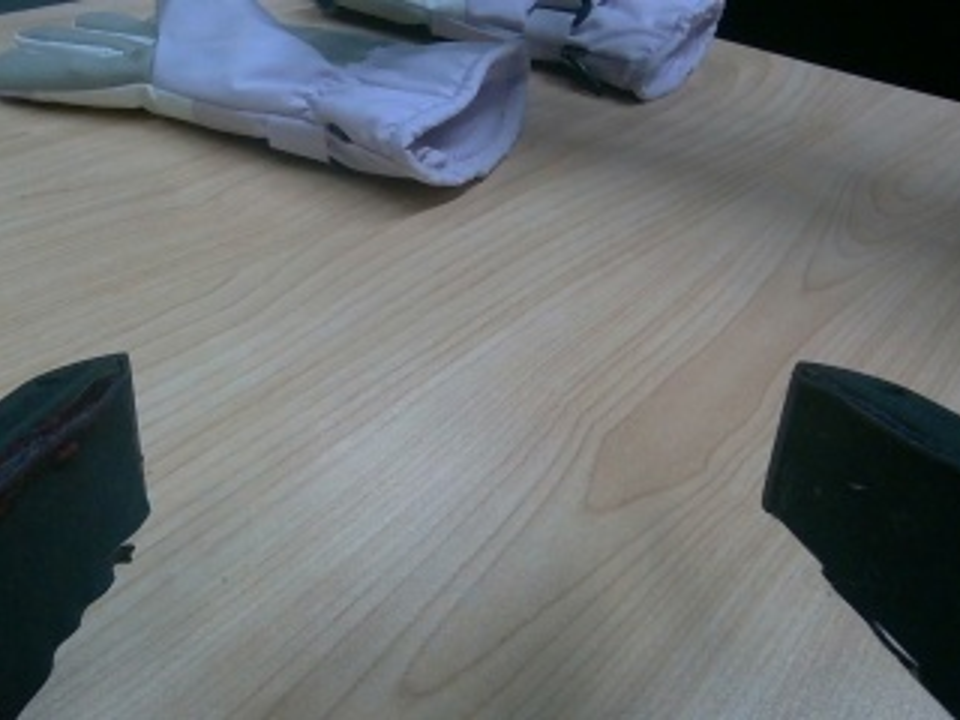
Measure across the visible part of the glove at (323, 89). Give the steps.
True size: about 23.6 cm
Endpoints: (16, 40), (520, 121)
Size in the image = sqrt((520 - 16)^2 + (121 - 40)^2) = 510 px
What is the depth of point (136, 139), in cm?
28.5
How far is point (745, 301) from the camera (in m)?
0.210
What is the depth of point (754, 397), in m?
0.177
